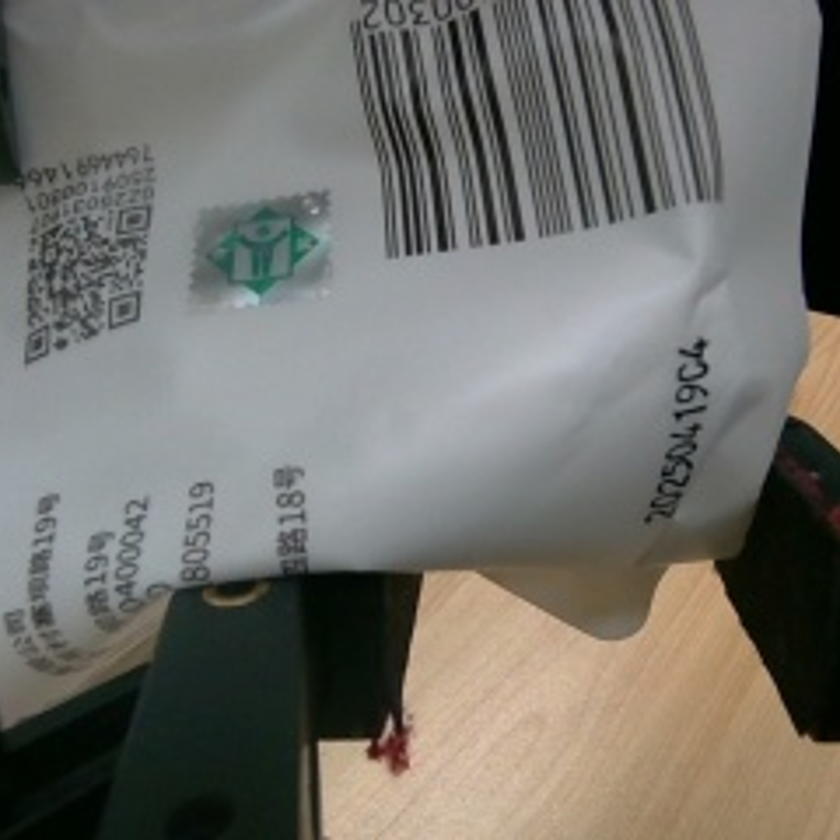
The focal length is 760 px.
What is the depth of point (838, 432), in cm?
30.8
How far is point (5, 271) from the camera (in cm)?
6.8
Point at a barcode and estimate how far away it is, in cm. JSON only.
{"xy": [537, 99], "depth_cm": 6.2}
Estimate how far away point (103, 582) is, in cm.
6.2
